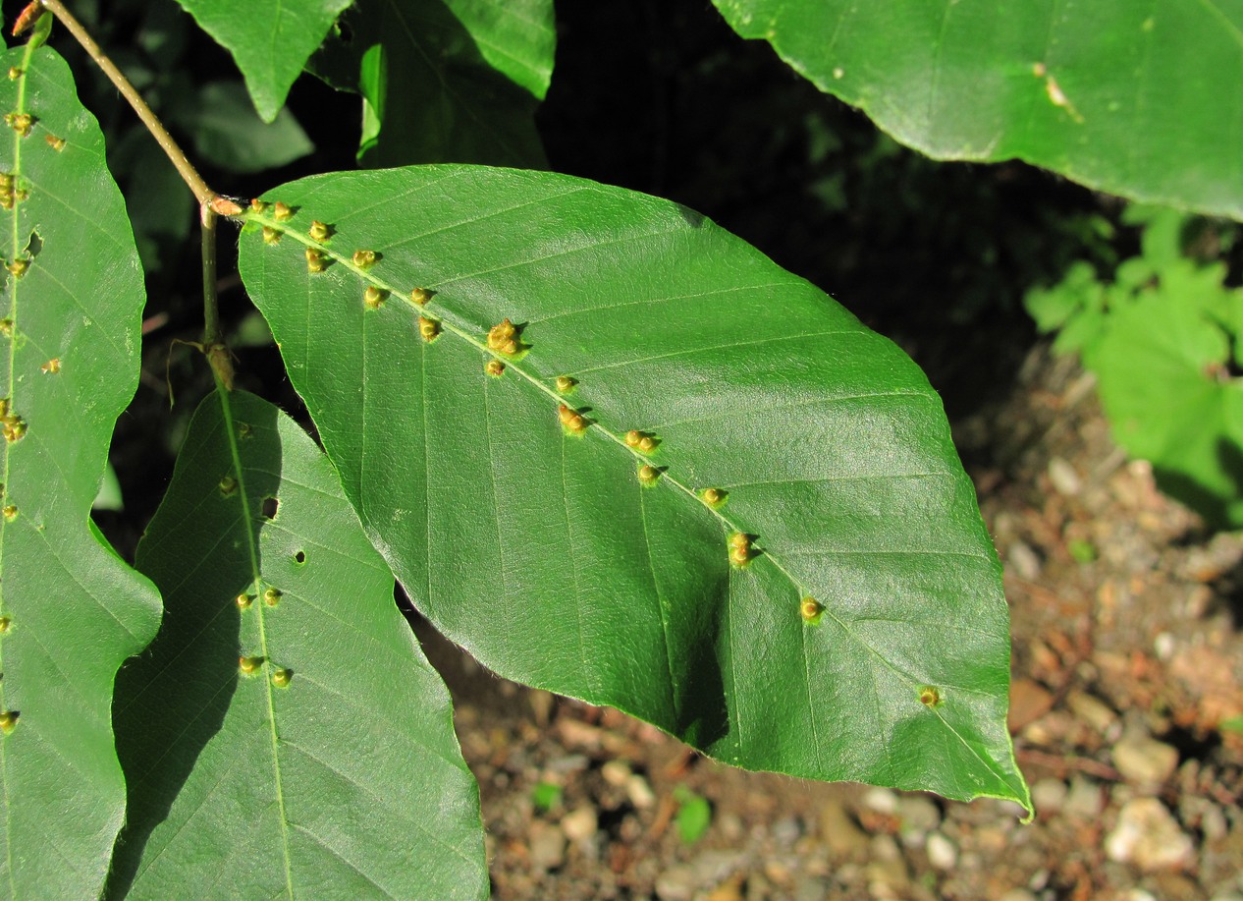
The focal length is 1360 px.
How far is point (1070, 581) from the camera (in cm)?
41.8
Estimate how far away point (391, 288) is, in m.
0.146
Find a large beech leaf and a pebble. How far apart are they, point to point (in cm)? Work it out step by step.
Large beech leaf: at (588, 508), depth ≈ 14.0 cm
Pebble: at (1149, 836), depth ≈ 35.6 cm
Difference in the image plane ≈ 17.0 cm
Depth difference = 35.6 - 14.0 = 21.6 cm
Straight-line distance = sqrt(difference in the image plane^2 + depth difference^2) = sqrt(17.0^2 + 21.6^2) = 27.5 cm
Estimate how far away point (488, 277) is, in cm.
14.5
